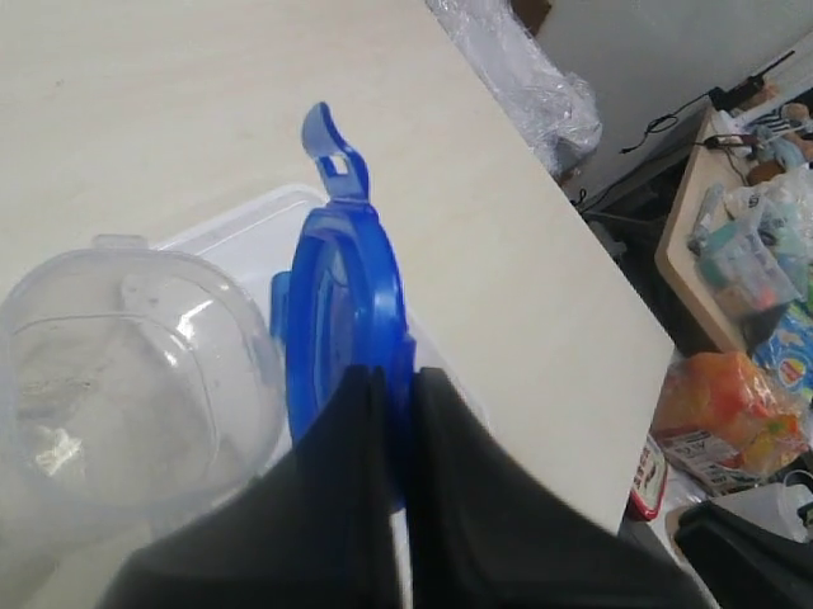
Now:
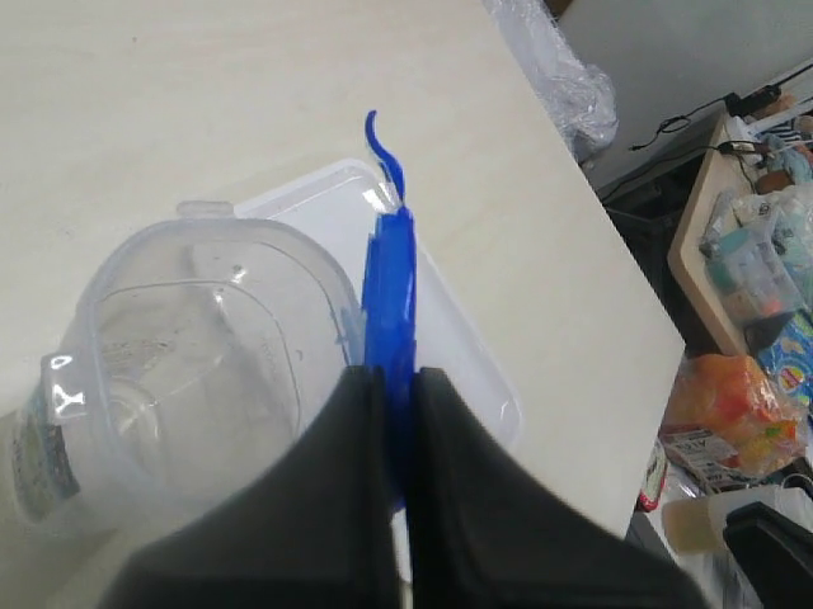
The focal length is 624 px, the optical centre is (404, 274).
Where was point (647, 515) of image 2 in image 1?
[648, 524]
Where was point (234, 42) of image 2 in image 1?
[166, 78]
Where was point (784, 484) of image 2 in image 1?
[786, 481]
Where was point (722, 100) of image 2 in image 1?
[707, 95]
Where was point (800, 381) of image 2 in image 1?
[802, 373]
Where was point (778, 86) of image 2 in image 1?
[761, 76]
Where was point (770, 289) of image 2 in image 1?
[762, 282]
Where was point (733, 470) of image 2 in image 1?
[736, 470]
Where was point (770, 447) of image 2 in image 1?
[771, 444]
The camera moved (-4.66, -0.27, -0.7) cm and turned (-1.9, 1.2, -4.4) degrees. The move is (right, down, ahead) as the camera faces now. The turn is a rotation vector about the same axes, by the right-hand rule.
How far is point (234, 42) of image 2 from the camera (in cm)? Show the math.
Same point in image 1: (166, 78)
Lens distortion: small
Corrected for the turn = (166, 78) rotated by (1.9, -1.2, 4.4) degrees = (165, 35)
Disparity in x = 165 - 234 = -69 px
Pixels from centre = 165 - 404 = -239 px
Depth = (focal length · move right - pixels from centre · move ahead) / disparity = (624 · (-4.66) - (-239) · (-0.7)) / (-69) = (-2907.84 - 167.3) / (-69) = -3075.14 / (-69) = 44.6 cm
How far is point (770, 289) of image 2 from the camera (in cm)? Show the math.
Same point in image 1: (762, 282)
Lens distortion: small
Corrected for the turn = (762, 282) rotated by (1.9, -1.2, 4.4) degrees = (744, 288)
Disparity in x = 744 - 770 = -26 px
Pixels from centre = 744 - 404 = 340 px
Depth = (focal length · move right - pixels from centre · move ahead) / disparity = (624 · (-4.66) - 340 · (-0.7)) / (-26) = (-2907.84 - (-238)) / (-26) = -2669.84 / (-26) = 102.7 cm
